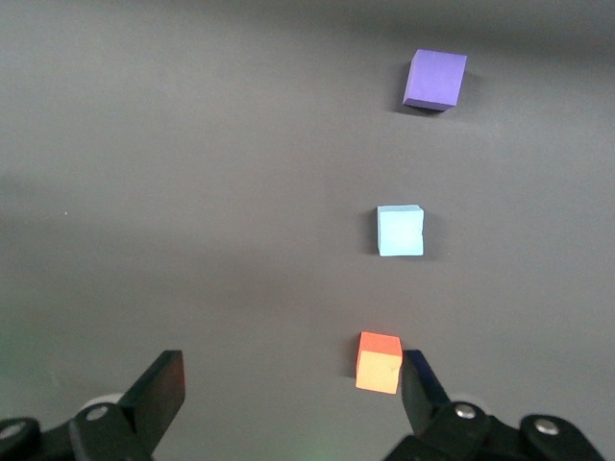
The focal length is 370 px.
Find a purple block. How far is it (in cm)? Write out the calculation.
Pixel: (436, 72)
Edge pixels: (409, 74), (460, 85)
Apparent size = sqrt((460 - 409)^2 + (85 - 74)^2) = 52 px
Real size ≈ 6.4 cm
Depth = focal length * real size / apparent size = 370 * 6.4 / 52 = 45.5 cm
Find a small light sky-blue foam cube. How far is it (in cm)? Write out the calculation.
Pixel: (400, 221)
Edge pixels: (378, 230), (422, 230)
Apparent size = 422 - 378 = 44 px
Real size ≈ 5.8 cm
Depth = focal length * real size / apparent size = 370 * 5.8 / 44 = 48.8 cm
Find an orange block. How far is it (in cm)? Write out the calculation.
Pixel: (379, 360)
Edge pixels: (374, 390), (383, 336)
Apparent size = sqrt((383 - 374)^2 + (390 - 336)^2) = 55 px
Real size ≈ 8.1 cm
Depth = focal length * real size / apparent size = 370 * 8.1 / 55 = 54.5 cm
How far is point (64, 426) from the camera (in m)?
0.110
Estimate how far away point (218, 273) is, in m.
0.614
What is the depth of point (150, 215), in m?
0.611
